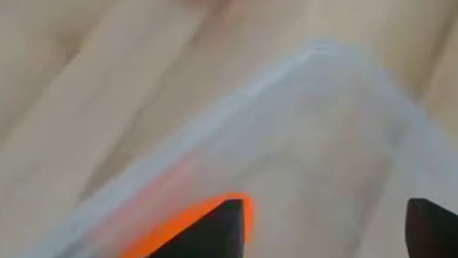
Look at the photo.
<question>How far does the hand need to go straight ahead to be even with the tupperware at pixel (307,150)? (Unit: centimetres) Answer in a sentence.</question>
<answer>The remaining forward travel before the fingers are even with the tupperware at pixel (307,150) is 14.2cm.</answer>
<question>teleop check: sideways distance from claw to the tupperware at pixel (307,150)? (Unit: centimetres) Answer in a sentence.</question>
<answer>Lining my fingers up with the tupperware at pixel (307,150) takes a sideways move of 0.1cm to the left.</answer>
